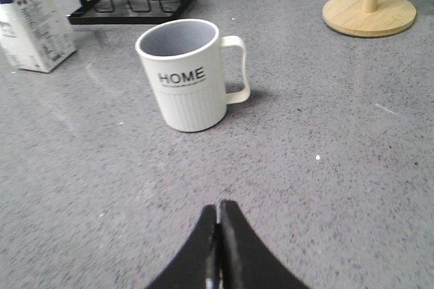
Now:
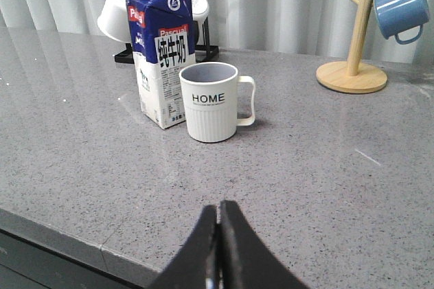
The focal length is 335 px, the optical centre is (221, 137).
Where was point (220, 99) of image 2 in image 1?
[199, 75]
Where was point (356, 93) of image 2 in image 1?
[377, 36]
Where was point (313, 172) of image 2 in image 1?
[337, 166]
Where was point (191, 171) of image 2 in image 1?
[173, 180]
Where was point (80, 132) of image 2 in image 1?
[29, 130]
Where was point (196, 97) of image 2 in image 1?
[165, 77]
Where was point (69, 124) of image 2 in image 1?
[15, 120]
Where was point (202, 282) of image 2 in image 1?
on the gripper
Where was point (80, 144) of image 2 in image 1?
[27, 149]
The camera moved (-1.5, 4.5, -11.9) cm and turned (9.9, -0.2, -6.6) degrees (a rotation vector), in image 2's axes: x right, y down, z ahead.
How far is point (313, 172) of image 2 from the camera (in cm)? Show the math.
In image 1: (337, 166)
Lens distortion: small
Without the rotation = (337, 166) rotated by (-9.9, 0.2, 6.6) degrees = (335, 240)
Disparity in y = 240 - 172 = 68 px
Pixels from centre = 240 - 137 = 103 px
Depth = (focal length * move down - pixels from centre * move ahead) / disparity = (335 * 4.5 - 103 * (-11.9)) / 68 = (1507.5 - (-1225.7)) / 68 = 2733.2 / 68 = 40.2 cm
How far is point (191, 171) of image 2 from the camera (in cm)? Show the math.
In image 1: (173, 180)
Lens distortion: small
Without the rotation = (173, 180) rotated by (-9.9, 0.2, 6.6) degrees = (164, 235)
Disparity in y = 235 - 171 = 64 px
Pixels from centre = 235 - 137 = 98 px
Depth = (focal length * move down - pixels from centre * move ahead) / disparity = (335 * 4.5 - 98 * (-11.9)) / 64 = (1507.5 - (-1166.2)) / 64 = 2673.7 / 64 = 41.8 cm
